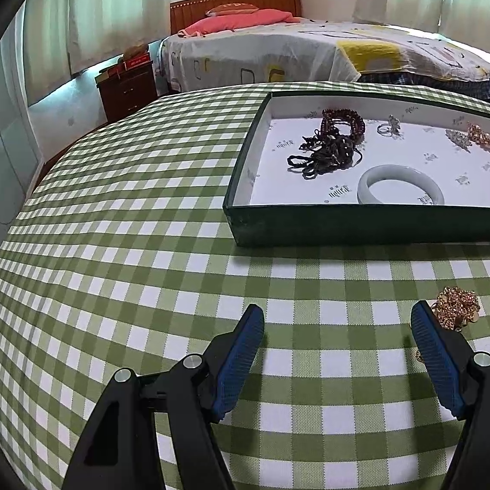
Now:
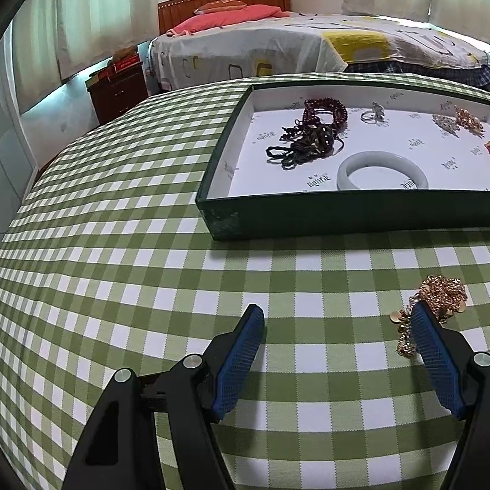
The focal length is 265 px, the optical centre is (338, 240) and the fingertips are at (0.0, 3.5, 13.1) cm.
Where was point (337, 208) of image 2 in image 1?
[359, 220]
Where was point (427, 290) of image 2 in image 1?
[444, 300]
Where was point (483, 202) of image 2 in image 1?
out of view
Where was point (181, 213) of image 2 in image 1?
[202, 217]
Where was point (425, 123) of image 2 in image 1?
[438, 137]
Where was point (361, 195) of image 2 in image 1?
[383, 208]
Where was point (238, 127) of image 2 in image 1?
[258, 133]
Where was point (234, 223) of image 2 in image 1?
[260, 231]
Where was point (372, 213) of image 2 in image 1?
[394, 226]
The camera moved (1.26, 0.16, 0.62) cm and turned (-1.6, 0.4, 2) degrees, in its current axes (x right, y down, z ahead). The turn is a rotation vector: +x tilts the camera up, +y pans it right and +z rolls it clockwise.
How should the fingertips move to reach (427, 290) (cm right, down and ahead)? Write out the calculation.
Same point in image 1: (444, 300)
Lens distortion: too large to triangulate
Depth ≈ 13.5 cm
Right of the camera ≈ 4.8 cm
Down from the camera ≈ 2.6 cm
From the fingertips = (right, down, depth) - fingertips = (4.8, 2.6, 13.5) - (0.0, 3.5, 13.1) = (4.8, -0.9, 0.4) cm
Would closing now pinch that exact spot? maybe
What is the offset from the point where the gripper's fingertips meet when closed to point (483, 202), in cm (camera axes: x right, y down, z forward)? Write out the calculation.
Same point in image 1: out of view, so can't triangulate
Depth ≈ 15.2 cm
Right of the camera ≈ 9.4 cm
Down from the camera ≈ -2.5 cm
From the fingertips = (right, down, depth) - fingertips = (9.4, -2.5, 15.2) - (0.0, 3.5, 13.1) = (9.4, -6.0, 2.1) cm
Would closing now pinch that exact spot? no
